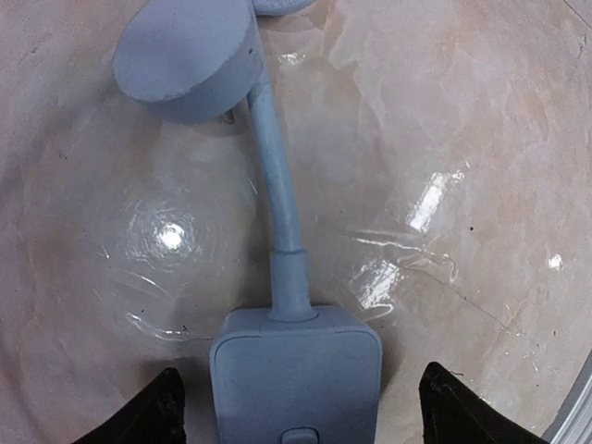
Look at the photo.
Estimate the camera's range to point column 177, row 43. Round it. It's roughly 6 cm from the lens.
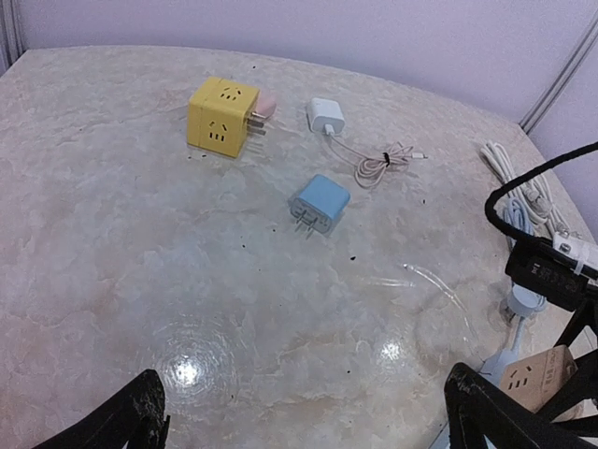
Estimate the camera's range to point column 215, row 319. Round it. It's roughly 24 cm from the lens.
